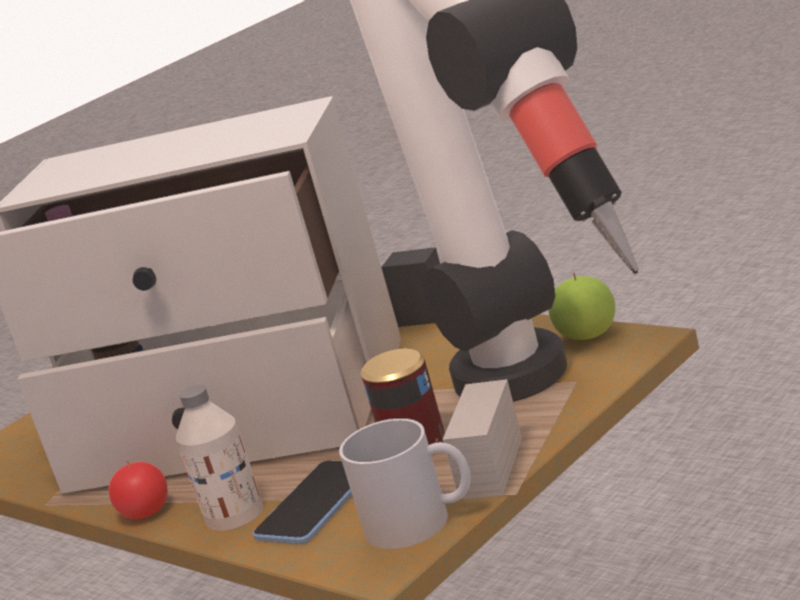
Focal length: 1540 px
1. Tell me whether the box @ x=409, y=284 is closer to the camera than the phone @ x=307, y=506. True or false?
false
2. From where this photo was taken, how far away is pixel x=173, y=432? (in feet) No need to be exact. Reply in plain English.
Roughly 6ft from the viewpoint.
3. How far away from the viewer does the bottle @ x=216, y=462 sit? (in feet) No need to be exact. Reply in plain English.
5ft.
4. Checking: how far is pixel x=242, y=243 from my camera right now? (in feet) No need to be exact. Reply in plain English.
Looks like 6ft.
